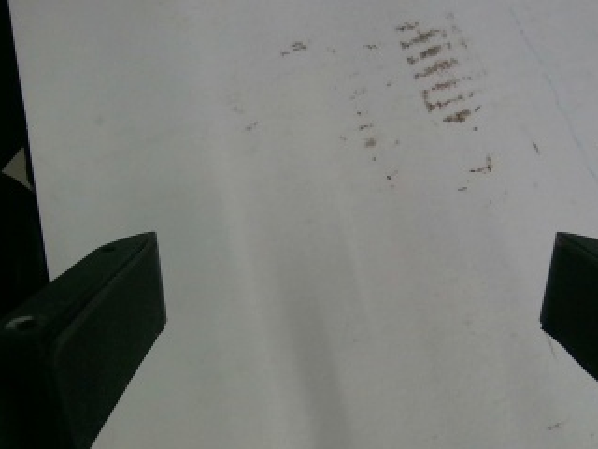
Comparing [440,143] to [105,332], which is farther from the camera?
[440,143]

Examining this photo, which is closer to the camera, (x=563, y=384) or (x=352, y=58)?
(x=563, y=384)

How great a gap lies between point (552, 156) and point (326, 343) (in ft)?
0.539

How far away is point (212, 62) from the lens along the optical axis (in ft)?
0.792

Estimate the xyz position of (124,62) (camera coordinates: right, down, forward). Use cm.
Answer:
(-10.3, -9.6, 24.3)

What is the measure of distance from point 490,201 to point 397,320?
0.276ft

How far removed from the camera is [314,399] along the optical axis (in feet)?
0.649

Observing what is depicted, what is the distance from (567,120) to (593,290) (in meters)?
0.194

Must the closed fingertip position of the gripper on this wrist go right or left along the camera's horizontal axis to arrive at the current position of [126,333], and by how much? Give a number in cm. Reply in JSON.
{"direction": "left", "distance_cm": 4.7}

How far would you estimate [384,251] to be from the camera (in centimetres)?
21.3

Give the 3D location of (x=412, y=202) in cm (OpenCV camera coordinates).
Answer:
(6.2, -1.2, 21.9)

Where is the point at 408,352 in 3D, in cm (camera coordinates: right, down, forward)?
(5.5, 6.4, 20.1)

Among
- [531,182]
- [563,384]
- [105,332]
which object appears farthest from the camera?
[531,182]

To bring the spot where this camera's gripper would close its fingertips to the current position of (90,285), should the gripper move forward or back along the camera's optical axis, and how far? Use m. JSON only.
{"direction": "back", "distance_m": 0.040}

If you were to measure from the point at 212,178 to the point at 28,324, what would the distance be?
168 millimetres

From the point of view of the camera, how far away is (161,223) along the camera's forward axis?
220 millimetres

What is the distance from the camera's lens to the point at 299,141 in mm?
229

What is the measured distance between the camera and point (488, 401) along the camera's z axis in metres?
0.195

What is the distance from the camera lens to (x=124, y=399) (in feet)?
0.657

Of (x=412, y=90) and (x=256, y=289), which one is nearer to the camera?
(x=256, y=289)

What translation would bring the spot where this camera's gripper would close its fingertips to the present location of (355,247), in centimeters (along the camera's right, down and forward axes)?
(1.7, 0.4, 10.2)

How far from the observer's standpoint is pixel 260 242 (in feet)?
0.710

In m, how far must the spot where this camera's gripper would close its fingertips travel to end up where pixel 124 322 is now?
0.058

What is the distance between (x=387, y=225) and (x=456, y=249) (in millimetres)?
39

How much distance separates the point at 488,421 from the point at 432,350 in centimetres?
4.2

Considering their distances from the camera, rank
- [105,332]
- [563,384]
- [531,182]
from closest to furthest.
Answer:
[105,332], [563,384], [531,182]

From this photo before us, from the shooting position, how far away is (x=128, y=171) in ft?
0.746
